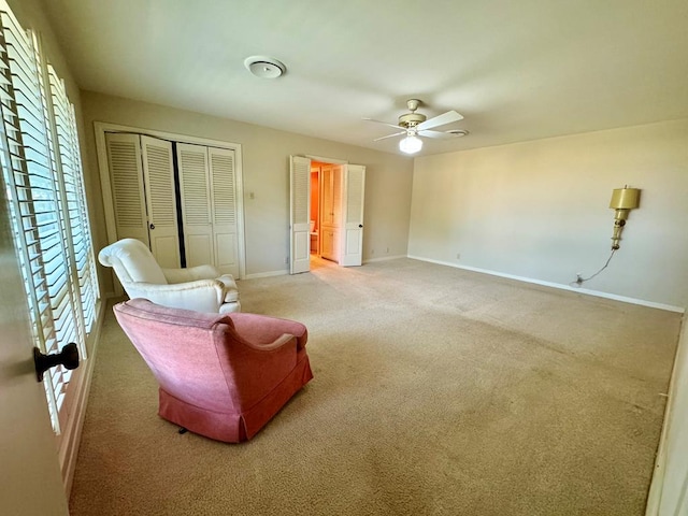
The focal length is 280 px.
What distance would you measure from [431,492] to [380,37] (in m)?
2.84

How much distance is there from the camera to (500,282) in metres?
4.98

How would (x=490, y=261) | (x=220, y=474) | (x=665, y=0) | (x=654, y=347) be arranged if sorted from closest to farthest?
(x=220, y=474) < (x=665, y=0) < (x=654, y=347) < (x=490, y=261)

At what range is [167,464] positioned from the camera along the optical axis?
1.43m

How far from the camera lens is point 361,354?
2502 millimetres

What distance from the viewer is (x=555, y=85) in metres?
2.74

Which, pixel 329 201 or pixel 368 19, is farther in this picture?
pixel 329 201

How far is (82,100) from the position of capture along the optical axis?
321 cm

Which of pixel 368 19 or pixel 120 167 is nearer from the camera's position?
pixel 368 19

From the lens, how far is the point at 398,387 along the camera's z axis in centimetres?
207

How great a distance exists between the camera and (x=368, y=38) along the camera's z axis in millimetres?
2092

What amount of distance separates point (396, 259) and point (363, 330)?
405 centimetres

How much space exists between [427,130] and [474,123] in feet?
2.97

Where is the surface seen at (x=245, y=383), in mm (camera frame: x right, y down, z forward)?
(-503, 640, 1439)

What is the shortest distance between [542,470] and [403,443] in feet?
2.32

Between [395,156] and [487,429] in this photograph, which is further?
[395,156]

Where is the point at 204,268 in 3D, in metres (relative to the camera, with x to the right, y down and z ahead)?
(-1.49, 0.11, 3.01)

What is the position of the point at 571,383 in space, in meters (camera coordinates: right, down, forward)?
(1.76, 0.97, 2.18)

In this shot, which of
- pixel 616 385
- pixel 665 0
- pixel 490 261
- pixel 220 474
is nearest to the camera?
pixel 220 474

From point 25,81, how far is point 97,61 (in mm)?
1843

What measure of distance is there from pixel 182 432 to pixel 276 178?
393 cm

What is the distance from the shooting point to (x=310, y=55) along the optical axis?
2.33 meters

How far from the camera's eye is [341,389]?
6.63ft
